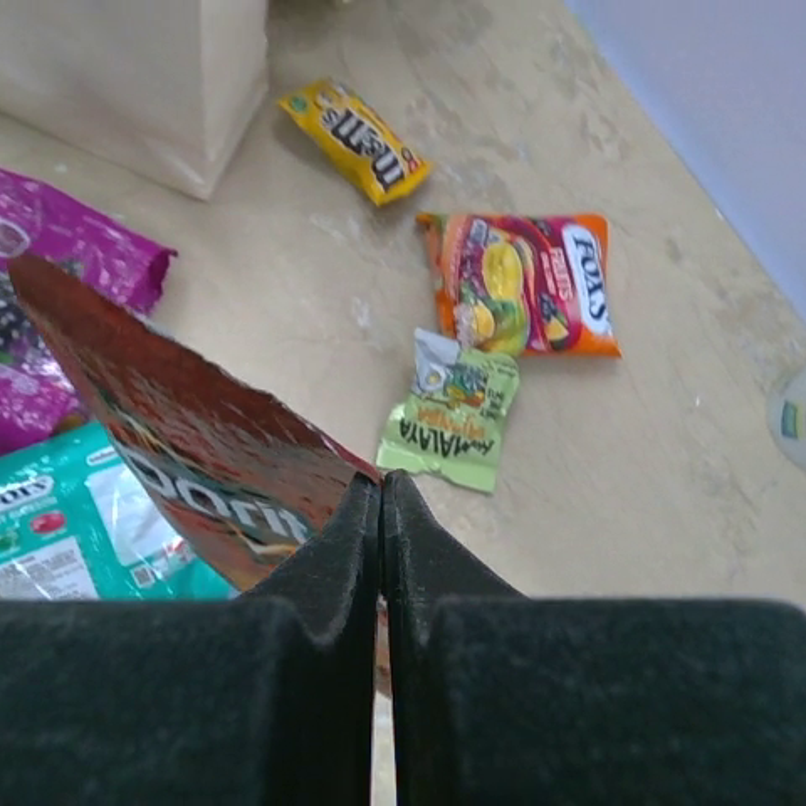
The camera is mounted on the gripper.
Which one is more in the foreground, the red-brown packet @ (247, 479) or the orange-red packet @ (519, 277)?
Between the red-brown packet @ (247, 479) and the orange-red packet @ (519, 277), the one more in the foreground is the red-brown packet.
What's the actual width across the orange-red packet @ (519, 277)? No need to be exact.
The physical width of the orange-red packet @ (519, 277) comes out to 131 millimeters.
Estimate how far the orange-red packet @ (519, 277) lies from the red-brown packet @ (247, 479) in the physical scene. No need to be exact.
The vector from the red-brown packet @ (247, 479) to the orange-red packet @ (519, 277) has a length of 355 millimeters.
